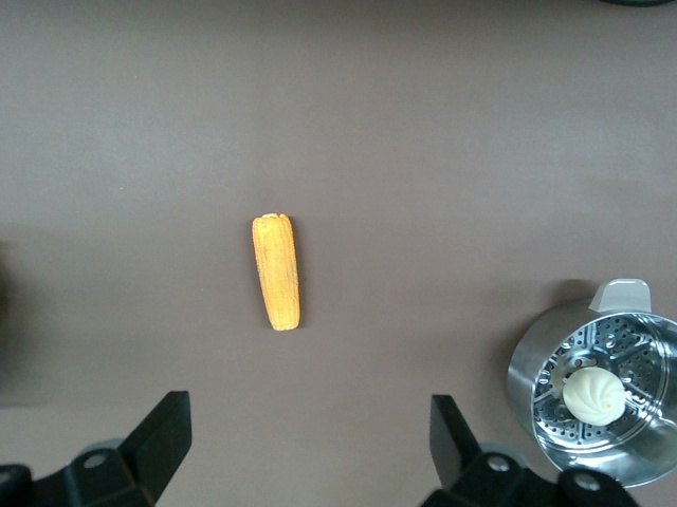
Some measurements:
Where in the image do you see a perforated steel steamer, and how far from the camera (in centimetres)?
[592, 364], 59 centimeters
